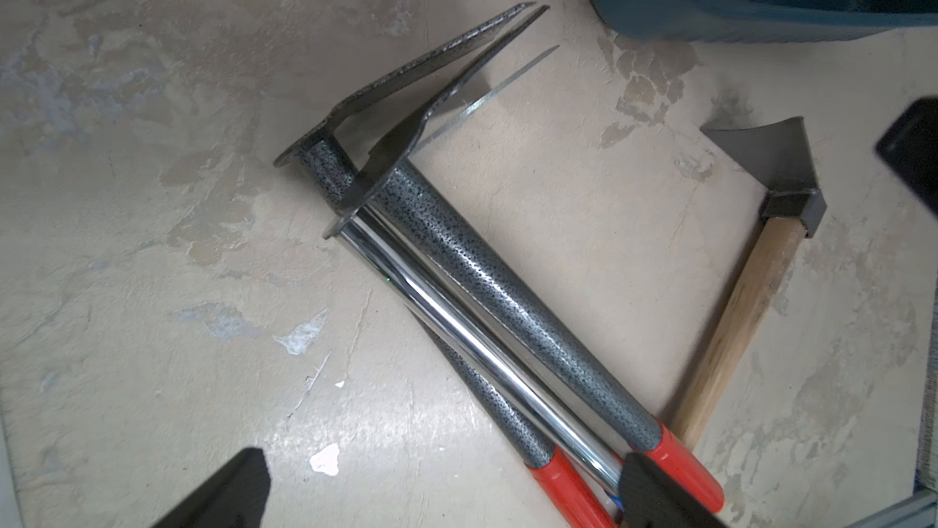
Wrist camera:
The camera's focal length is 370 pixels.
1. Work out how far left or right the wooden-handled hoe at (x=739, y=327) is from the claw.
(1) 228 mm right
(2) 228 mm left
(1) 228 mm right
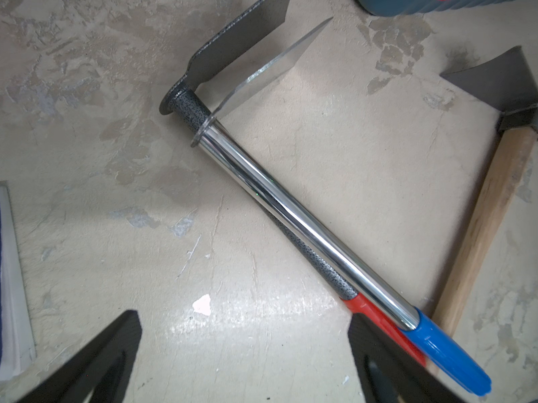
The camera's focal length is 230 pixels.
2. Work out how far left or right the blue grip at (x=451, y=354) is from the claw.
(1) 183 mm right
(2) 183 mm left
(1) 183 mm right
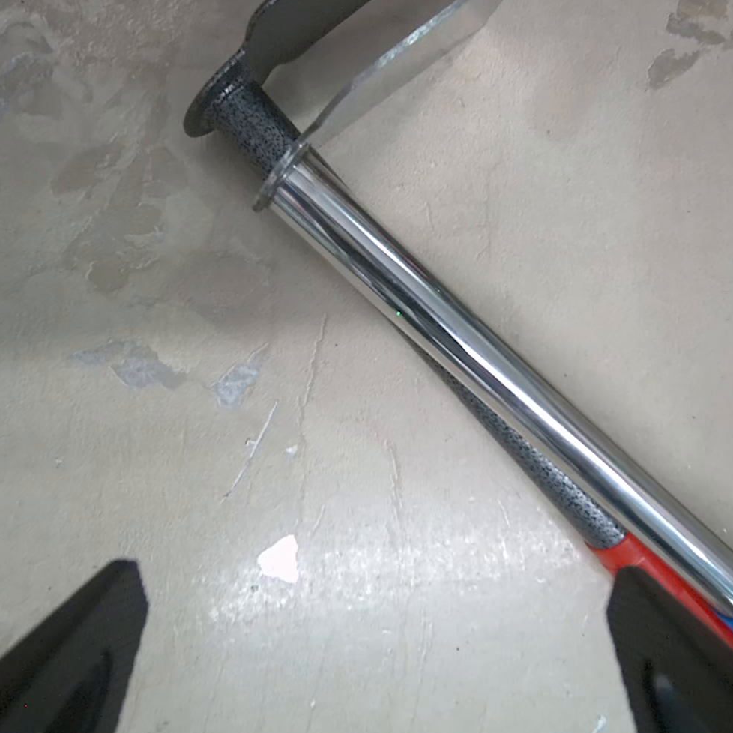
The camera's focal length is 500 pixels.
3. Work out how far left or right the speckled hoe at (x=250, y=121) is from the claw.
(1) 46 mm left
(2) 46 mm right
(1) 46 mm left
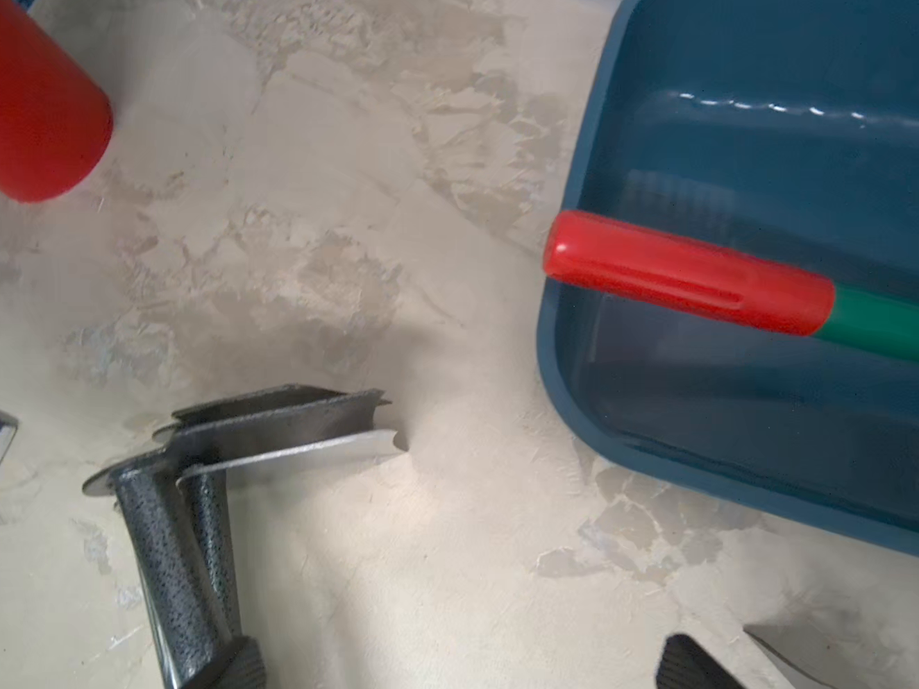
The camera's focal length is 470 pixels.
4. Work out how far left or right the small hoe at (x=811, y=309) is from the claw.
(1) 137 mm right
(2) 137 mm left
(1) 137 mm right
